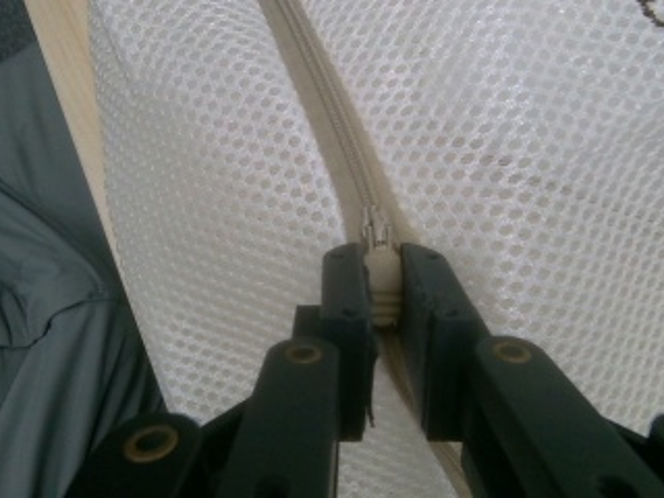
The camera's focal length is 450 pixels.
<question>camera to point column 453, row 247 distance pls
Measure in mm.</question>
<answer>111 millimetres</answer>
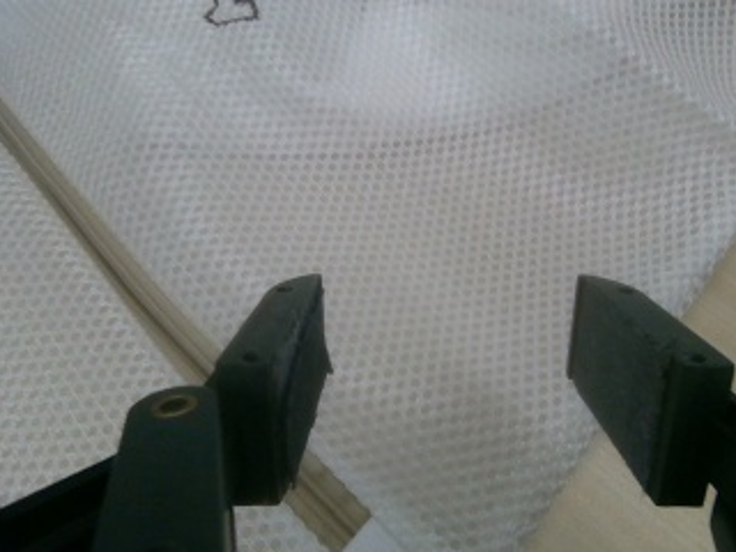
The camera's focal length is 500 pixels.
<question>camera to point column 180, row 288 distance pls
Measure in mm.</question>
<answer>175 millimetres</answer>
